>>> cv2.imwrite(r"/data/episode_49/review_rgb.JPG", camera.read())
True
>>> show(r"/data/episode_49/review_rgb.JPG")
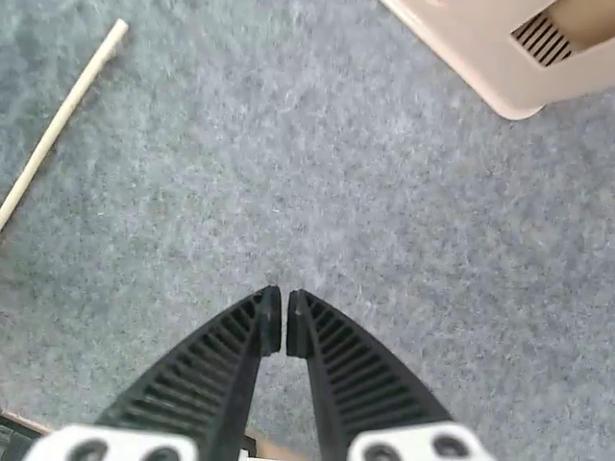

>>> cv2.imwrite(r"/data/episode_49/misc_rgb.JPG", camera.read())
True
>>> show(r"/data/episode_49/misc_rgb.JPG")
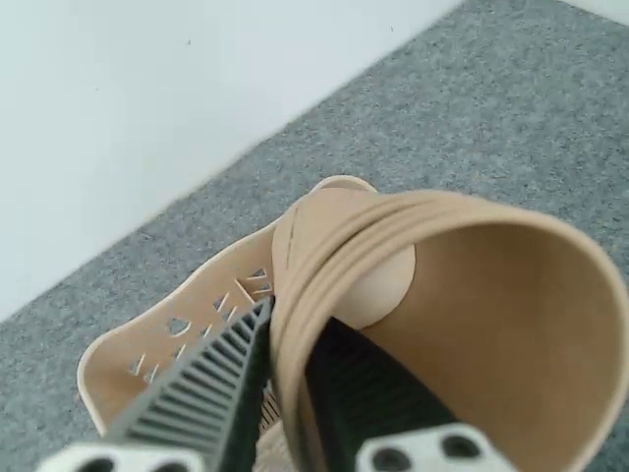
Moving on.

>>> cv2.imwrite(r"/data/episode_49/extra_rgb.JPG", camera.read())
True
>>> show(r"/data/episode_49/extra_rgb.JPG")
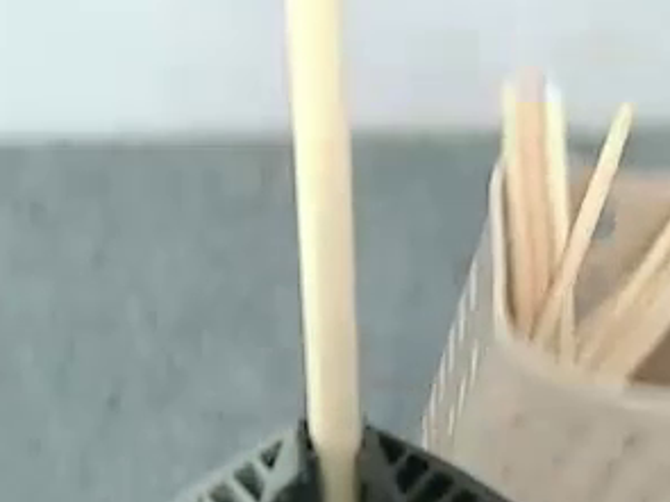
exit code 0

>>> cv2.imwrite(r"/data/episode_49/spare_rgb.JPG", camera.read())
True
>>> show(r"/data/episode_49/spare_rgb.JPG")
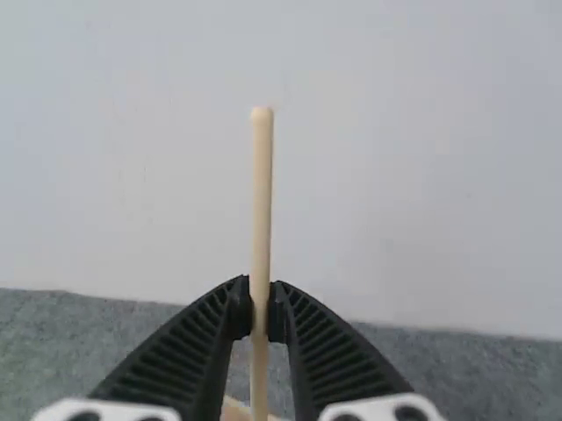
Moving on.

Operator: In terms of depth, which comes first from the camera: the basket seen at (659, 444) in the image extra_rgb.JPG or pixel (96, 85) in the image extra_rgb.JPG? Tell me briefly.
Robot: The basket seen at (659, 444) in the image extra_rgb.JPG, by the look of it.
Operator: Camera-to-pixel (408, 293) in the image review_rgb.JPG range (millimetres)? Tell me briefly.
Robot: Its depth is about 259mm.
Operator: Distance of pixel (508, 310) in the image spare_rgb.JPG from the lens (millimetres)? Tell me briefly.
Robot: Its depth is about 383mm.
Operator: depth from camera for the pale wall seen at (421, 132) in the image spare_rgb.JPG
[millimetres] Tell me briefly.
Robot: 289mm.
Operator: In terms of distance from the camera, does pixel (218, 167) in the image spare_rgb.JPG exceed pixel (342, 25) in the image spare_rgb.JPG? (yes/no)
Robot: Yes.
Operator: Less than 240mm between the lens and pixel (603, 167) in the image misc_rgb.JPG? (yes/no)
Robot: No.
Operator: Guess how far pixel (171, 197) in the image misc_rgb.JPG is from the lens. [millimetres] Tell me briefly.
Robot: Depth: 430mm.
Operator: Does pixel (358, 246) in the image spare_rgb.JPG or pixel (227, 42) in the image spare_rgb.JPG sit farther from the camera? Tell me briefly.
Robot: It would be pixel (358, 246) in the image spare_rgb.JPG.
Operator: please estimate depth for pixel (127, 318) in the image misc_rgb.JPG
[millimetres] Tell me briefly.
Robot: 373mm.
